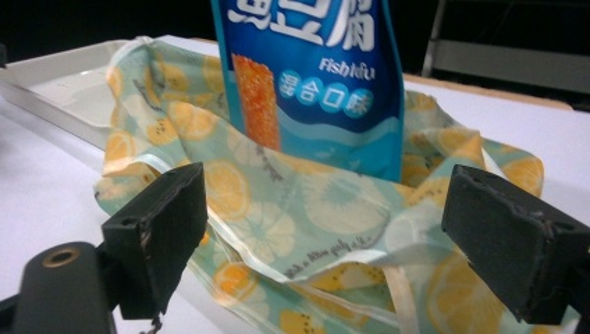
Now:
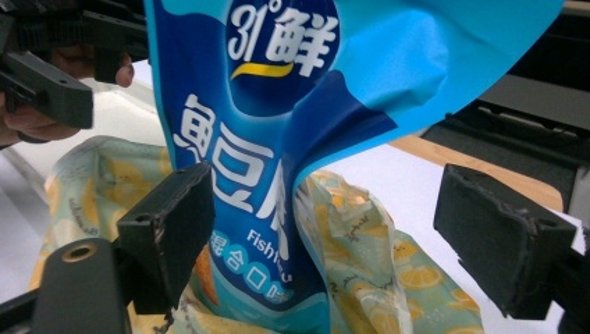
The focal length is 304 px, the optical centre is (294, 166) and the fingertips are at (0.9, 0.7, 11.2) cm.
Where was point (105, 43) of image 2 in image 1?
out of view
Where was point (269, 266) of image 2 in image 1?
[346, 82]
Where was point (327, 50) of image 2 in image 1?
out of view
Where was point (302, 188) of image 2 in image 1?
out of view
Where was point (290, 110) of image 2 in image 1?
out of view
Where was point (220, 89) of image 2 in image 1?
out of view
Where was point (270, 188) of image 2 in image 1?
[339, 14]
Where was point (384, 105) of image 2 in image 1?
out of view
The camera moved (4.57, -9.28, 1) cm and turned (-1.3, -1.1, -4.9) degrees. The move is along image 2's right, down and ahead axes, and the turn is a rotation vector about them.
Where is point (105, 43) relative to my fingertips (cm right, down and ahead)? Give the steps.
Match in image 1: out of view, so can't triangulate
Depth by eye ≈ 21.0 cm
Right of the camera ≈ -13.3 cm
Down from the camera ≈ -8.6 cm
Offset = (right, down, depth) - fingertips = (-13.3, -8.6, 21.0) - (0.9, 0.7, 11.2) = (-14.2, -9.3, 9.8) cm
Would the fingertips close on that exact spot? no
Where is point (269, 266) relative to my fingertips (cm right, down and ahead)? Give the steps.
Match in image 1: (346, 82)
Lens distortion: small
Corrected for the turn = (346, 82) rotated by (1.3, 1.1, 4.9) degrees = (360, 79)
Shift in y = 79 - 266 = -187 px
Pixels from centre = 79 - 166 = -87 px
Depth = (focal length × move down - pixels from centre × move ahead) / shift = (304 × (-9.28) - (-87) × 1) / (-187) = (-2821.12 - (-87)) / (-187) = -2734.12 / (-187) = 14.6 cm
Right of the camera = (x - centre x) × depth / focal length = (269 - 294) × 14.6 / 304 = -1.2 cm
Down from the camera = (y - centre y) × depth / focal length = (266 - 166) × 14.6 / 304 = 4.8 cm
Offset = (right, down, depth) - fingertips = (-1.2, 4.8, 14.6) - (0.9, 0.7, 11.2) = (-2.1, 4.1, 3.4) cm
Would the fingertips close on that exact spot? no
